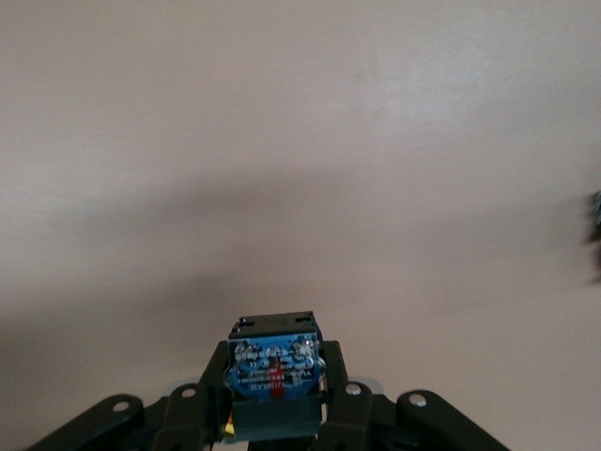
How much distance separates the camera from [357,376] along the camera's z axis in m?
0.326

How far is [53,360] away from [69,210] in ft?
0.470

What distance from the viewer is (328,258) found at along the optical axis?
30.3 centimetres

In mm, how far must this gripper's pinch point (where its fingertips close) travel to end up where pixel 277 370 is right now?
33

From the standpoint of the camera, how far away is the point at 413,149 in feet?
0.922

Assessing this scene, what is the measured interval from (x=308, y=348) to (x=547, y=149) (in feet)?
0.846

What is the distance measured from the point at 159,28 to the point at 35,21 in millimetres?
93

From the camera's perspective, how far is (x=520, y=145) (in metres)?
0.277

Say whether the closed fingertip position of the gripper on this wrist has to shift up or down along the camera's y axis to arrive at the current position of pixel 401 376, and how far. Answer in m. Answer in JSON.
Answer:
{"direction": "down", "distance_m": 0.074}

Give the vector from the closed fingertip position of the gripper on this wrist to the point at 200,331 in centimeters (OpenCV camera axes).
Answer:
(-8.0, 3.2, 15.7)

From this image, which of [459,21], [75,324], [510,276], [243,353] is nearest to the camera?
[243,353]

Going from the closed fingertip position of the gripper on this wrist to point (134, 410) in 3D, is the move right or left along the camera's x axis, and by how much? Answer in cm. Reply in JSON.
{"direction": "left", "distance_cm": 3.9}

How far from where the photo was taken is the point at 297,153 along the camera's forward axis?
0.934ft

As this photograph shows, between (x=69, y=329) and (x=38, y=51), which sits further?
(x=69, y=329)

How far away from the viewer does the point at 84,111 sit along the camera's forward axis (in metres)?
0.282

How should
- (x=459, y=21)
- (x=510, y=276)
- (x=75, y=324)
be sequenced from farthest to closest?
1. (x=75, y=324)
2. (x=510, y=276)
3. (x=459, y=21)

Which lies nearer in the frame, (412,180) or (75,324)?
(412,180)

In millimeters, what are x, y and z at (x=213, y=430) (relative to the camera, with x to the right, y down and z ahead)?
(-30, 68, 121)

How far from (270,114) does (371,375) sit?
24.1 centimetres

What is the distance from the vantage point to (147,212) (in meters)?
0.299

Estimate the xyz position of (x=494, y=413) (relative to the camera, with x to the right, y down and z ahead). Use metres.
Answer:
(0.176, 0.172, 0.331)

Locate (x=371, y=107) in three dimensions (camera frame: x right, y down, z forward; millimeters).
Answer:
(52, -91, 275)

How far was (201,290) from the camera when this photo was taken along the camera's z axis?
1.025 ft

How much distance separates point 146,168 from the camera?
0.954ft

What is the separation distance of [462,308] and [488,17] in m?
0.226

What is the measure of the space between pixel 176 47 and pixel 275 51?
75 mm

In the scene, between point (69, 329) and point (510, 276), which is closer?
point (510, 276)
